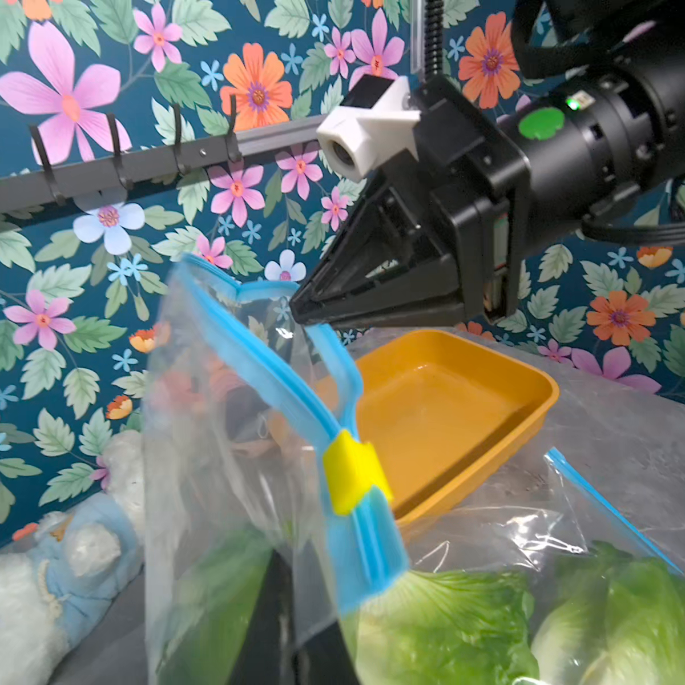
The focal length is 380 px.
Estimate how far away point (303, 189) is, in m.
0.661
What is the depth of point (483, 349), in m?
0.582
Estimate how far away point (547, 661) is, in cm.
25.0
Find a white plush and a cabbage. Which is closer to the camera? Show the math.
White plush: pixel (4, 643), depth ≈ 32.8 cm
Cabbage: pixel (442, 629), depth ≈ 27.7 cm
Compare the depths: 27.7 < 32.8
Answer: cabbage
